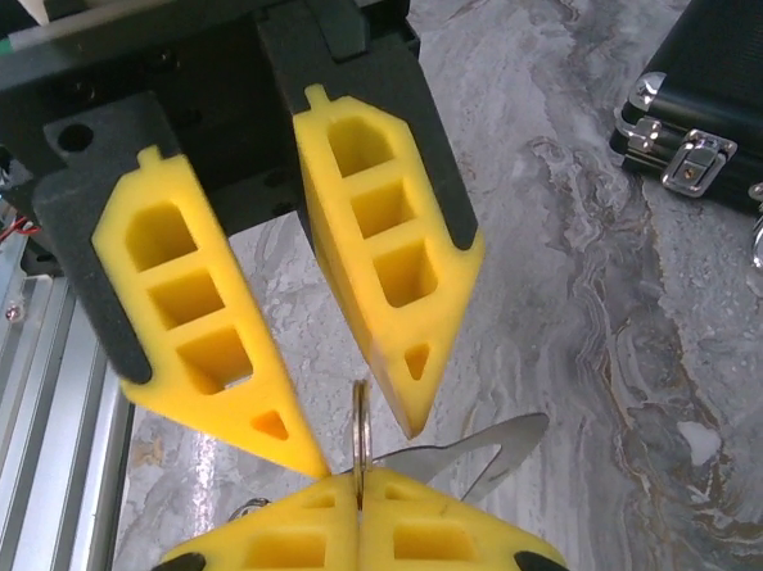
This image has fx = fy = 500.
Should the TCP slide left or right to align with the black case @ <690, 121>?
Right!
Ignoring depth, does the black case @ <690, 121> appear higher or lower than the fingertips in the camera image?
In the camera image, the black case @ <690, 121> appears higher than the fingertips.
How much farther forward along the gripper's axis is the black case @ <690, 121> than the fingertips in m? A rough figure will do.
Roughly 0.23 m.
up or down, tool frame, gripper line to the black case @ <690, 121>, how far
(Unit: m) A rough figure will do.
Looks like 0.05 m up.
